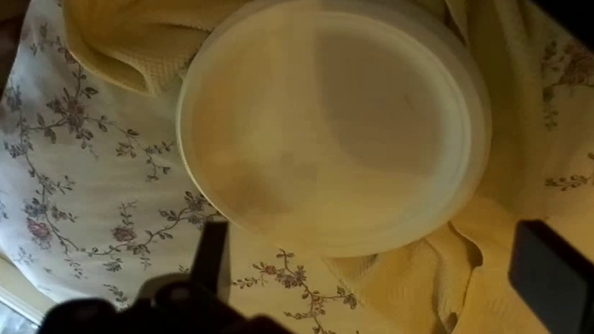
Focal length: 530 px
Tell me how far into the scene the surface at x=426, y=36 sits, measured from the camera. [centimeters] The surface at x=426, y=36 is at a depth of 39.2cm.
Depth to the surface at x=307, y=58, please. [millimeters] Along the camera's viewing axis, the surface at x=307, y=58 is 424mm out.
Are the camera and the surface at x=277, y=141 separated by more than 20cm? Yes
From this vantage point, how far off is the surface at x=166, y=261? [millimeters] From where the picture was taken, the surface at x=166, y=261 is about 579mm away.
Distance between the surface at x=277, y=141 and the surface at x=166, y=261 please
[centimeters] Between the surface at x=277, y=141 and the surface at x=166, y=261, the distance is 21.3cm.
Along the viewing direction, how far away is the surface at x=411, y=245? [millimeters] The camera is separated from the surface at x=411, y=245 by 517mm.
